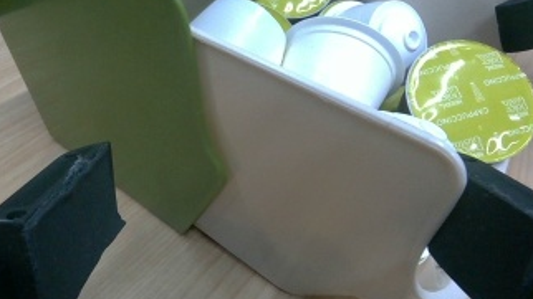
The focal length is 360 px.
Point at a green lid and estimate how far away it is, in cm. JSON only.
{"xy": [470, 91], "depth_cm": 13.7}
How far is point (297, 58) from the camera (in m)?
0.150
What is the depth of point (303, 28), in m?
0.152
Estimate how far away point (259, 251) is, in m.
0.152
